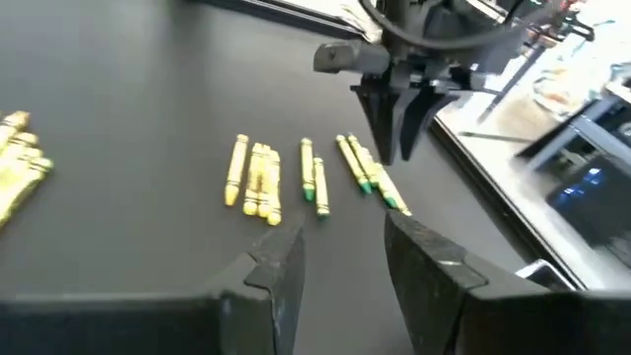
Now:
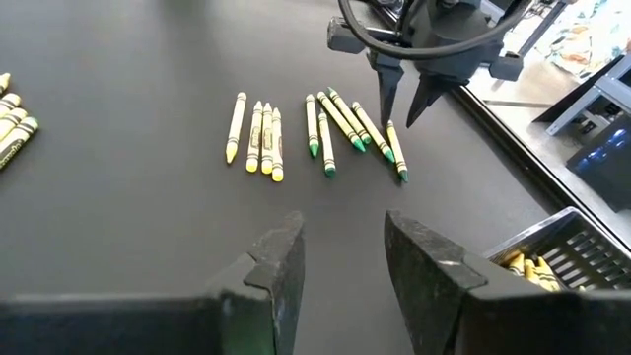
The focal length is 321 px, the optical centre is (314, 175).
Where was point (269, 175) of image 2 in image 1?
[265, 218]
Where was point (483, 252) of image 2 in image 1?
hidden
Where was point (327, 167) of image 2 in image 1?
[321, 212]
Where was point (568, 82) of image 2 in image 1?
[548, 119]
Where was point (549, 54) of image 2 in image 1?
[531, 92]
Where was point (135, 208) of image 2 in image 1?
[139, 250]
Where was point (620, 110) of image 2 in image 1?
[595, 150]
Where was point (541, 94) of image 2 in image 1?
[523, 129]
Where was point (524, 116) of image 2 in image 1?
[506, 150]
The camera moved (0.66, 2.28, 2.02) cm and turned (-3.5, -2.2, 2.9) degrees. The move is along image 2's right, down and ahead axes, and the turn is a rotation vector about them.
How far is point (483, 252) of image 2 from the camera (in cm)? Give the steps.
Same point in image 1: hidden, so can't triangulate
Depth ~ 27.6 cm
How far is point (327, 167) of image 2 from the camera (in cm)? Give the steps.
Same point in image 1: (321, 212)
Lens distortion: small
With the camera's turn undone = (321, 212) rotated by (3.5, 2.2, -2.9) degrees = (335, 192)
Parallax in y = 192 - 167 = 25 px
Pixels from centre = 192 - 175 = 17 px
Depth = (focal length * move down - pixels from centre * move ahead) / parallax = (321 * 2.28 - 17 * 2.02) / 25 = (731.88 - 34.34) / 25 = 697.54 / 25 = 27.9 cm
